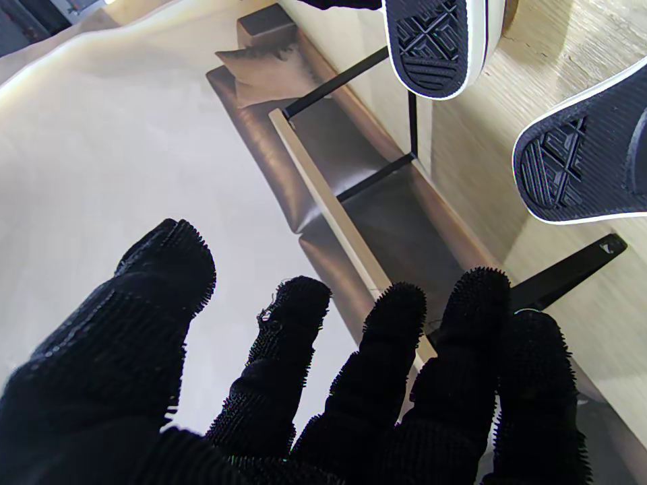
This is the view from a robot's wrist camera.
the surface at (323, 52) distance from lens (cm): 69
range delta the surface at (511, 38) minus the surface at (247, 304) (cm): -31
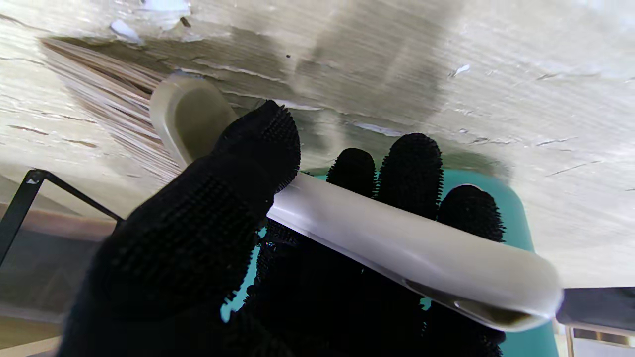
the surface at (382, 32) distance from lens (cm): 8
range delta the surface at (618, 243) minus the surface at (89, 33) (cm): 14
